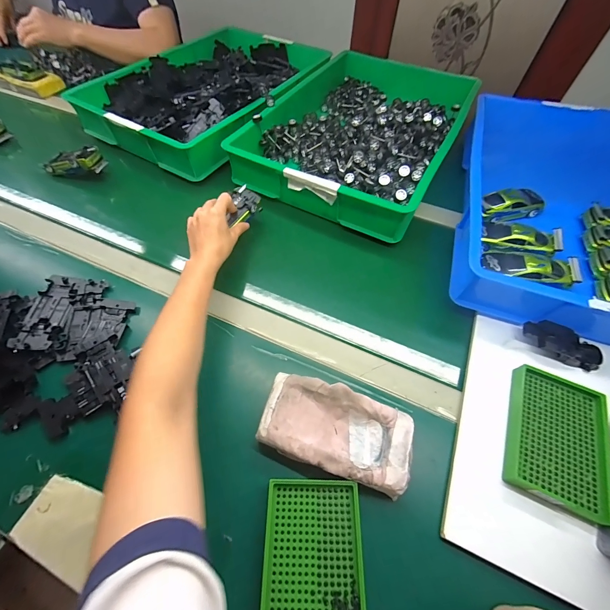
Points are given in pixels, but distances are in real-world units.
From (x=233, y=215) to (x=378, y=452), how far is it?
0.400 meters

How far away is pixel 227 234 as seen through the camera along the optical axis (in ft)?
1.385

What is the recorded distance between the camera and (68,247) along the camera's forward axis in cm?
48.6

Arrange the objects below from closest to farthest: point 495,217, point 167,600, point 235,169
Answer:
point 167,600, point 495,217, point 235,169

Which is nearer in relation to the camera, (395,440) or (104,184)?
(395,440)

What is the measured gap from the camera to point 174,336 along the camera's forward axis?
289 millimetres

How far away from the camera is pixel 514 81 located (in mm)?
1188

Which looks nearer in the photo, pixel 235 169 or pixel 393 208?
pixel 393 208

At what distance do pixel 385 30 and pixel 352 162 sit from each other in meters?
1.165

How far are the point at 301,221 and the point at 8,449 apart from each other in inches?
20.78

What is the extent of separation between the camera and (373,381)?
0.380 m

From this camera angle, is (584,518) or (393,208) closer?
(584,518)

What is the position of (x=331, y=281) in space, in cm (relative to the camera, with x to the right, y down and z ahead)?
(5.6, -4.9, 60.7)

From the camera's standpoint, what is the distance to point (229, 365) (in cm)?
38.0

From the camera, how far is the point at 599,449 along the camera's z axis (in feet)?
1.026

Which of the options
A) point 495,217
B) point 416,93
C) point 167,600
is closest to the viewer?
point 167,600

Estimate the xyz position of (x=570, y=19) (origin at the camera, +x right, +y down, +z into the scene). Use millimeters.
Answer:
(939, -1007, 1021)

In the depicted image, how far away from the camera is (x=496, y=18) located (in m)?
1.085

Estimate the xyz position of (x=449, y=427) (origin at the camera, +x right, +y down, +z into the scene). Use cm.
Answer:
(17.3, 14.7, 34.7)

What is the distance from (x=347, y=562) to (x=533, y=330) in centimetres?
35.2

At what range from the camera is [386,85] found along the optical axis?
2.548 ft

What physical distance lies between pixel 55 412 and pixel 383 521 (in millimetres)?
390

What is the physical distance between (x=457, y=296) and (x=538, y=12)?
53.40 inches
